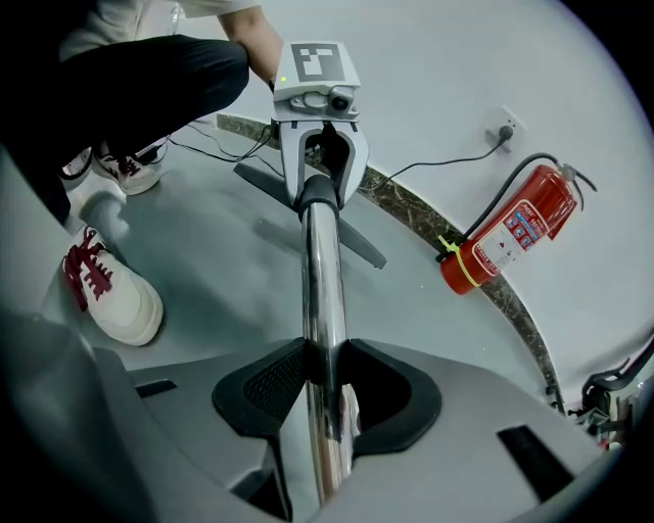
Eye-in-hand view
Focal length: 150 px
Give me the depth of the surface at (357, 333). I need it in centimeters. Estimated at 24.8 cm.
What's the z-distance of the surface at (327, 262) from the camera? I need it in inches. Roughly 4.8 in from the viewpoint.
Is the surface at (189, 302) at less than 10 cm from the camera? no
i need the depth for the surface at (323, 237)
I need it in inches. Approximately 5.0 in.
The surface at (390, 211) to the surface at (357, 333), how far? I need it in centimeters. Approximately 42.9 cm.
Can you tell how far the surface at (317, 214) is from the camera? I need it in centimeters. 13.3 cm.
